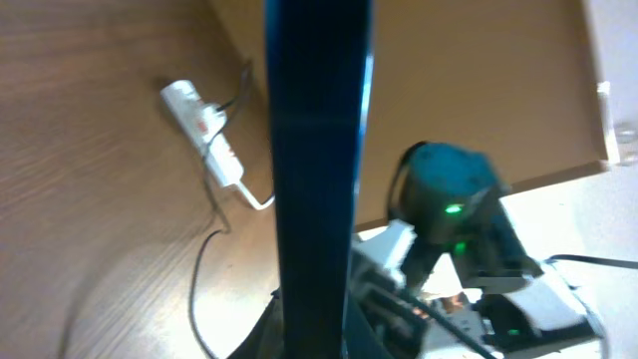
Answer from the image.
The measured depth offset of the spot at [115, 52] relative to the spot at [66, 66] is 0.083 meters.
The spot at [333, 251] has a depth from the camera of 0.052 meters.
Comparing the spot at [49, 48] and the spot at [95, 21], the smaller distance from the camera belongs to the spot at [49, 48].
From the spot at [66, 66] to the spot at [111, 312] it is 0.312 meters.
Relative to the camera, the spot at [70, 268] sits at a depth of 0.333 meters.
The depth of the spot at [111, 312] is 0.354 meters.
